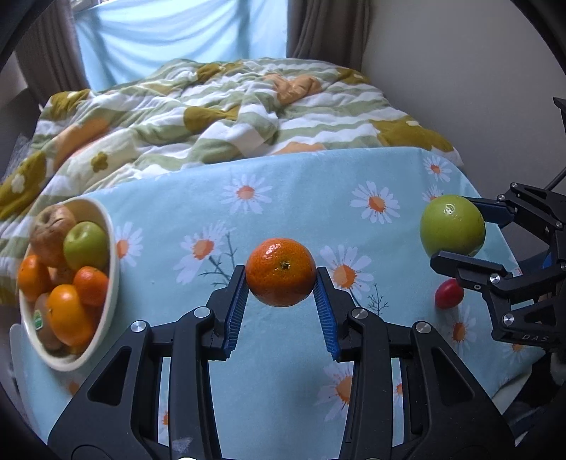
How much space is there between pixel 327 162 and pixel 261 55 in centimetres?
128.2

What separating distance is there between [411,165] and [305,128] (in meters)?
0.390

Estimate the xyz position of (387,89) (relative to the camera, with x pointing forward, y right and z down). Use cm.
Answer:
(87.5, 53.8, -64.6)

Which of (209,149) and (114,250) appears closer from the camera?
(114,250)

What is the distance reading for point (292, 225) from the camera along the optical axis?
211 millimetres

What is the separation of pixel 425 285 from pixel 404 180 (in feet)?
0.465

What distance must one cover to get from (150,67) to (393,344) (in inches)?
60.69

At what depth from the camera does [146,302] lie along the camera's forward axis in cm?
16.0

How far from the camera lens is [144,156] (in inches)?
19.65

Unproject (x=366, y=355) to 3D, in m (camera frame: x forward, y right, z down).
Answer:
(0.055, 0.027, 0.044)

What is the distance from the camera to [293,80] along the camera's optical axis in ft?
2.348

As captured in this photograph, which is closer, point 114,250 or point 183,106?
point 114,250

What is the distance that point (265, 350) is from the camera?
0.148 meters

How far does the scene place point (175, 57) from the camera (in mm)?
935

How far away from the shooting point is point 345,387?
13.1 cm

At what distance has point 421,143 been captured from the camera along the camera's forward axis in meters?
0.435

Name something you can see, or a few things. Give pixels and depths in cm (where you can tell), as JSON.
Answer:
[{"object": "flowered quilt", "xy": [219, 106]}, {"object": "daisy tablecloth", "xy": [248, 219], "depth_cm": 21.2}, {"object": "white bowl", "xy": [111, 248], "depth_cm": 14.7}, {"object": "orange mandarin", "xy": [280, 271], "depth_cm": 9.8}, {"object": "wall", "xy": [460, 88]}]

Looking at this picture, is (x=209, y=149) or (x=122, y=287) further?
(x=209, y=149)
